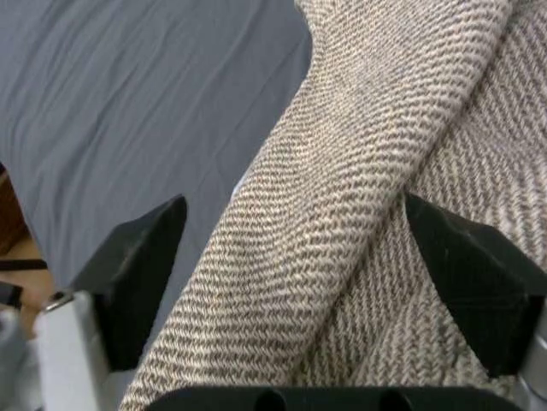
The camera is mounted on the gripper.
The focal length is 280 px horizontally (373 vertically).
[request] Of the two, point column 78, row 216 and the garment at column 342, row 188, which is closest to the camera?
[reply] The garment at column 342, row 188.
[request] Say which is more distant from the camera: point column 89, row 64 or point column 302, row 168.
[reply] Point column 89, row 64.
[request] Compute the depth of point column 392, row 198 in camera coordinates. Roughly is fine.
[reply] 137 millimeters.
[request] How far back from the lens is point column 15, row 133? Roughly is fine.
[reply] 464 millimeters.
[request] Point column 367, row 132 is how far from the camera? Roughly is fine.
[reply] 147 millimeters.
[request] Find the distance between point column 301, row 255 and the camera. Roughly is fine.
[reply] 136 millimeters.
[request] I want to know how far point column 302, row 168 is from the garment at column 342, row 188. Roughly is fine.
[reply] 39 millimeters.
